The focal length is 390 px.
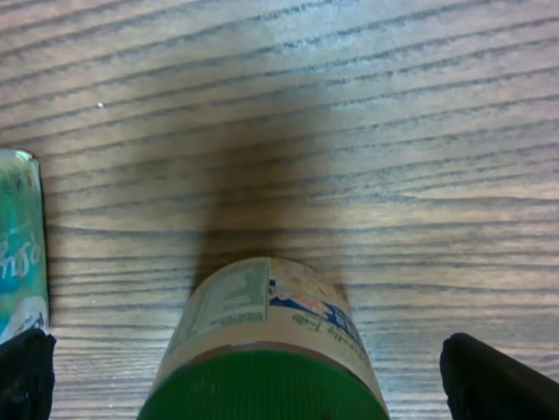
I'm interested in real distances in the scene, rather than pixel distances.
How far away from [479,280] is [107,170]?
147 millimetres

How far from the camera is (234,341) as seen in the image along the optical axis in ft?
0.317

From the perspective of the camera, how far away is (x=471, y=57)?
13.3 centimetres

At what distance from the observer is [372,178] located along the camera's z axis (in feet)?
0.466

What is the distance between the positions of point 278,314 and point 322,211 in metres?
0.049

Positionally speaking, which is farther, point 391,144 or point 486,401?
point 391,144

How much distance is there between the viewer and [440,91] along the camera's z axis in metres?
0.135

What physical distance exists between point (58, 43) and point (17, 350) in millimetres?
102

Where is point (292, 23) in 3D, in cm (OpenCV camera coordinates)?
(0.4, -6.2, 12.8)

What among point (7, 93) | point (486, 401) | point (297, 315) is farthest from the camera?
point (7, 93)

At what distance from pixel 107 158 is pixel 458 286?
14.2cm

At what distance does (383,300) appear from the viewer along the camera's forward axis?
0.506ft

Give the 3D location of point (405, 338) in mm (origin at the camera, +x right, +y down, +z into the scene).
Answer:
(51, 52, 159)

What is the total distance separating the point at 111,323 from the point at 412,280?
12.2 centimetres

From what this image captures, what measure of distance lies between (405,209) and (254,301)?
68mm

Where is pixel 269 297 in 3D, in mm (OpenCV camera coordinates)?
(-3, 26, 117)

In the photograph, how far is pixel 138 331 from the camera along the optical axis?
6.12 inches

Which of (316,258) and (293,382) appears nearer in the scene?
(293,382)

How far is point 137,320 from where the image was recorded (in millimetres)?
154

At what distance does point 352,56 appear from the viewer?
0.131 meters

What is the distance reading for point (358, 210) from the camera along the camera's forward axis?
145 millimetres

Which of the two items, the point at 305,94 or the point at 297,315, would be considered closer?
the point at 297,315

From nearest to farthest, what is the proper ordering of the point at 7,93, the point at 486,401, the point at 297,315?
the point at 486,401, the point at 297,315, the point at 7,93
